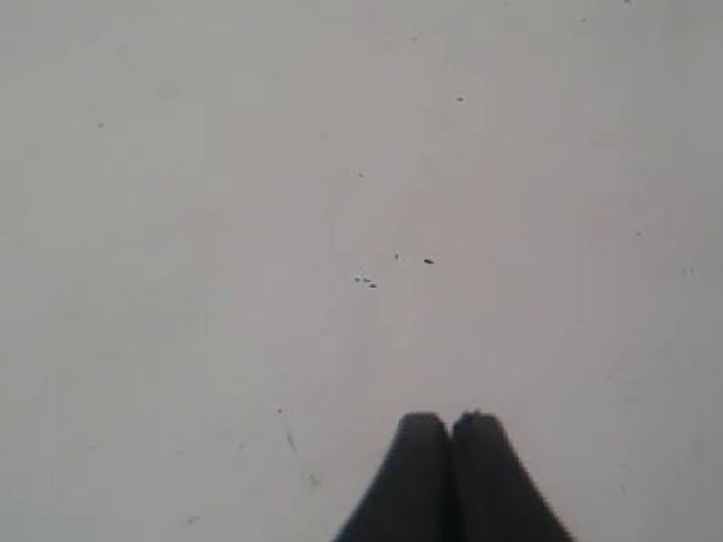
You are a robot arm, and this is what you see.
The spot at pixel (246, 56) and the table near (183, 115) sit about 0.046 m from each other.
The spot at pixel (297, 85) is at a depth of 0.395 m.
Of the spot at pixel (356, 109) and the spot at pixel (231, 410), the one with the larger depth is the spot at pixel (356, 109).
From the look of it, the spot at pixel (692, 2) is 0.401 m from the camera.
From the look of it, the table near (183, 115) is 0.391 m from the camera.
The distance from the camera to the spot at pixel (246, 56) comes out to 0.415 m.
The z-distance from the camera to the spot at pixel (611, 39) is 0.390 m.
